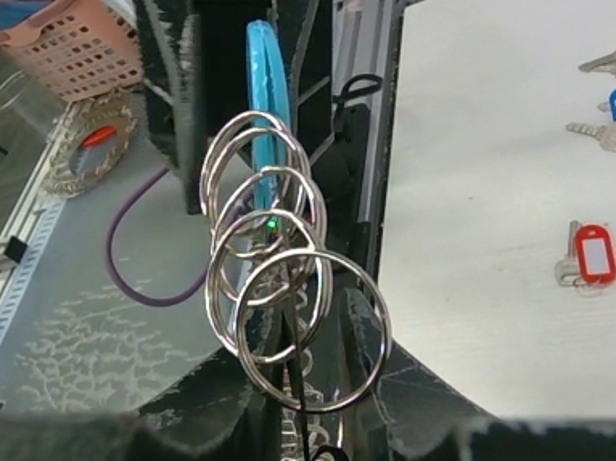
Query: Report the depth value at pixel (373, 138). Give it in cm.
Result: about 59.9cm
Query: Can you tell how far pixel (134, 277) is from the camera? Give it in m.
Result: about 0.673m
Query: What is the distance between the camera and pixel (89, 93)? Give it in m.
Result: about 0.978m
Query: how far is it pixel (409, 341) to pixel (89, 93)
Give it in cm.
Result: about 72.3cm
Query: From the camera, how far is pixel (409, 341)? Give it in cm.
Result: about 46.2cm
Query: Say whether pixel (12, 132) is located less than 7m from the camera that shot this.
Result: yep
